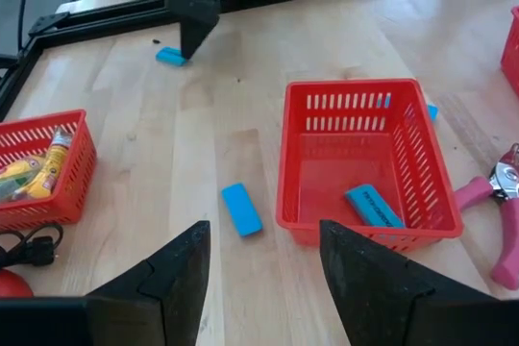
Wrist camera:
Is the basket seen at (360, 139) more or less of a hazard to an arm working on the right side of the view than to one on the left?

more

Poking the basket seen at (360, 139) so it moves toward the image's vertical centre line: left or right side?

right

